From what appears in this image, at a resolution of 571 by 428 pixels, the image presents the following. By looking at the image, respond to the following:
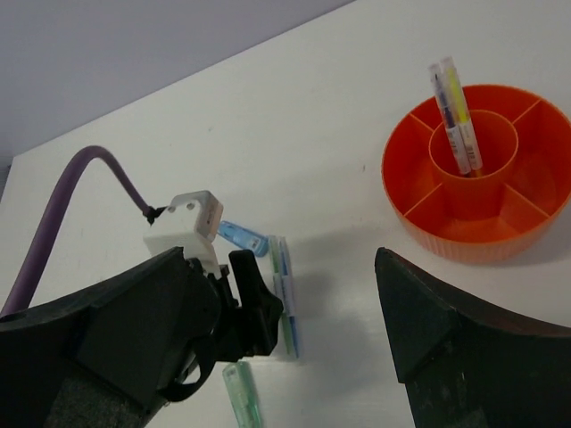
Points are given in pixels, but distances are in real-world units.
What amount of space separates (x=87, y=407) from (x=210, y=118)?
553 mm

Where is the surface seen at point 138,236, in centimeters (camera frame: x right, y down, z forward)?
(-24.6, 4.0, 55.3)

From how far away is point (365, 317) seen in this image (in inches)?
14.50

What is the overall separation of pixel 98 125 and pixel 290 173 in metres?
0.490

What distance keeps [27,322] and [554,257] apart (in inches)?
15.18

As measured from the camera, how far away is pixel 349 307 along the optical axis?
0.379 m

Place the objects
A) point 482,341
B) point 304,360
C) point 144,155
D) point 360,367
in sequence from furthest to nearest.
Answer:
point 144,155 > point 304,360 > point 360,367 > point 482,341

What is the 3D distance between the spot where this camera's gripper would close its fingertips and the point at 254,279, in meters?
0.168

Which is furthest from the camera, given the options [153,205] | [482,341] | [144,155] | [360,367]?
[144,155]

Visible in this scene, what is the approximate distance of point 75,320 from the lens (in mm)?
75

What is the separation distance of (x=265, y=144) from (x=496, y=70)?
307mm

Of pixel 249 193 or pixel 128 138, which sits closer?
pixel 249 193

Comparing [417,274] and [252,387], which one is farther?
[252,387]

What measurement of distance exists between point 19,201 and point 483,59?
898 mm

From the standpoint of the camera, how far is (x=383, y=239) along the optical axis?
0.391m

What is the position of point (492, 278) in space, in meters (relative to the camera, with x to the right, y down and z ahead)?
(0.191, 0.064, 0.333)

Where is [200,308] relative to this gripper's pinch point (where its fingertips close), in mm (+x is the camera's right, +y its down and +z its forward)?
(-47, 36, 49)

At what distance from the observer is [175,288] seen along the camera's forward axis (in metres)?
0.136

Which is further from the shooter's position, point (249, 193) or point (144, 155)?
point (144, 155)

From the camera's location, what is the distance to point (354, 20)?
532mm

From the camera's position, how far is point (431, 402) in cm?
8.9

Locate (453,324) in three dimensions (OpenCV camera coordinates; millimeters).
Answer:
(35, 25, 76)

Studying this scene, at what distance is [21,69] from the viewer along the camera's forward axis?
620mm

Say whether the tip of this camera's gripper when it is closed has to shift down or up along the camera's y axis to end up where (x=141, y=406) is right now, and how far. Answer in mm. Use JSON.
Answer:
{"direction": "down", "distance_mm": 41}

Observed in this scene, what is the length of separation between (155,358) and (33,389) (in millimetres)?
55

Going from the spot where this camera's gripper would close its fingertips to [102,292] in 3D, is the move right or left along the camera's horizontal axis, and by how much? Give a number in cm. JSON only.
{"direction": "left", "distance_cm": 4.6}

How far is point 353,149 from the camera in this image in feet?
1.475
